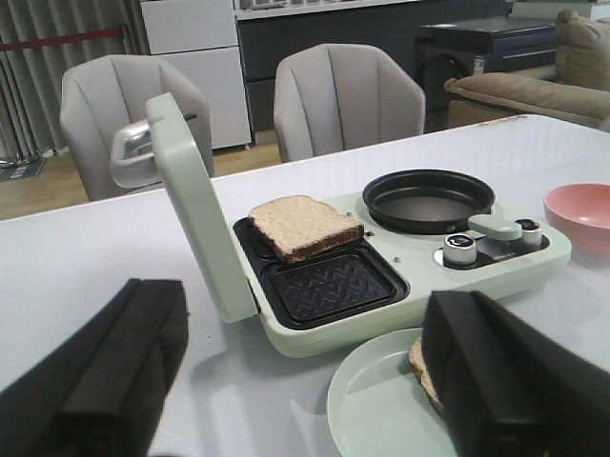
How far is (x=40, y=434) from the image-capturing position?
63 millimetres

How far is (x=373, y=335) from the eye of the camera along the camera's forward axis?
1.467 ft

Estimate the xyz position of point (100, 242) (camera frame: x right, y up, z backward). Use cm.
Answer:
(-31.8, -5.4, -72.7)

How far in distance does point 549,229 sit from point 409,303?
0.713 feet

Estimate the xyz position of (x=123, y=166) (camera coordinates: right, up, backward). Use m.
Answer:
(-0.143, 0.032, -0.367)

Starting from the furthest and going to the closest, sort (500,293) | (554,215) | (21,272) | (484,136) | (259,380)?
(484,136)
(21,272)
(554,215)
(500,293)
(259,380)

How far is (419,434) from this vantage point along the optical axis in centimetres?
37.8

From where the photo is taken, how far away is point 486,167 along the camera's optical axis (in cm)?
88.0

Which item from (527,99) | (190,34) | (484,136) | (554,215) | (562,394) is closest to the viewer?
(562,394)

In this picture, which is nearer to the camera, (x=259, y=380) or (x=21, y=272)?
(x=259, y=380)

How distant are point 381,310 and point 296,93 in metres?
1.077

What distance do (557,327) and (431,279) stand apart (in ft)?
0.461

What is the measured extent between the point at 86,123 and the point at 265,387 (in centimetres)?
136.3

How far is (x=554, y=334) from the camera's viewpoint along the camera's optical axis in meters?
0.472

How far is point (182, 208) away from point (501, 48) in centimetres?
219.0

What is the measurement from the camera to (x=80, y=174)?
154.6 cm

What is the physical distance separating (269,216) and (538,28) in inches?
82.64

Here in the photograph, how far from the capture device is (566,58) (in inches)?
74.69

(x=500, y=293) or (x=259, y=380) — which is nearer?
(x=259, y=380)

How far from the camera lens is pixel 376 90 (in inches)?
57.96

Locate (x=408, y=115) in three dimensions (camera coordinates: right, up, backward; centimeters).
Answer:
(31.5, 28.2, -144.1)

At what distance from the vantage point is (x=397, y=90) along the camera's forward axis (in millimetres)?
1440

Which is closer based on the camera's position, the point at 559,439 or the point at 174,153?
the point at 559,439
